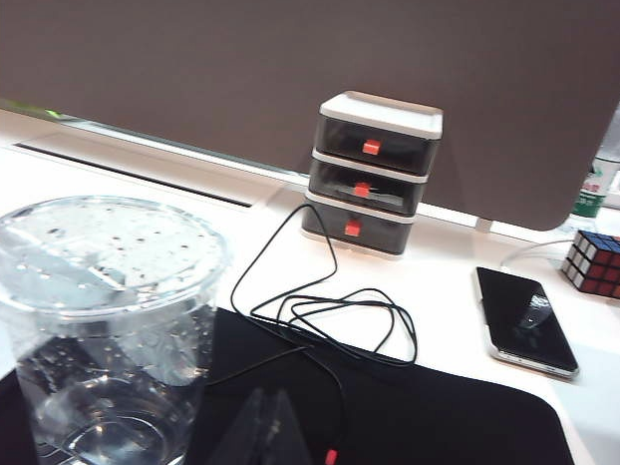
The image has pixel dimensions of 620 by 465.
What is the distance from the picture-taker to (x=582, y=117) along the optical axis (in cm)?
56.5

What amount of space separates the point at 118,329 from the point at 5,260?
4.9 centimetres

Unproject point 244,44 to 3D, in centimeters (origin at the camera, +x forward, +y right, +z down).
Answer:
(64.6, -9.3, -26.6)

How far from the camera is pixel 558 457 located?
0.990 ft

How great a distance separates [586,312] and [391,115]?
30.4cm

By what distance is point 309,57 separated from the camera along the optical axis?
24.71 inches

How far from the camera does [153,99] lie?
2.381 feet

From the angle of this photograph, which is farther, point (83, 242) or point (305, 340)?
point (305, 340)

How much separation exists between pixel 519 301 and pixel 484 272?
0.06 meters

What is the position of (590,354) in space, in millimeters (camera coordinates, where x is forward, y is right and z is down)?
(424, 263, 114)

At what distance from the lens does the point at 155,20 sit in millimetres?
670

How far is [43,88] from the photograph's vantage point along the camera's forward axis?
30.43 inches

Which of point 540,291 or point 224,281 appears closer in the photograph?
point 224,281

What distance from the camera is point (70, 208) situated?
197 mm

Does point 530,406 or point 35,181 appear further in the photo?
point 35,181

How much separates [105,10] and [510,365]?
0.72 metres

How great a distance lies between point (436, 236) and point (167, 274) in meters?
0.50

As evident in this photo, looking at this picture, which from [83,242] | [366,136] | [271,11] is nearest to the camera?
[83,242]

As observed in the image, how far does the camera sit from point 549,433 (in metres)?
0.32

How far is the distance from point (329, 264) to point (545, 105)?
345 mm

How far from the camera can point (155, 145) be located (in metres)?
0.77

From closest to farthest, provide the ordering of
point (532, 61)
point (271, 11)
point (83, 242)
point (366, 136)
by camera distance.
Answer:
point (83, 242)
point (366, 136)
point (532, 61)
point (271, 11)

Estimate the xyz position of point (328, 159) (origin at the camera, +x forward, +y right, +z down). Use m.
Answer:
(0.508, 0.021, -0.082)
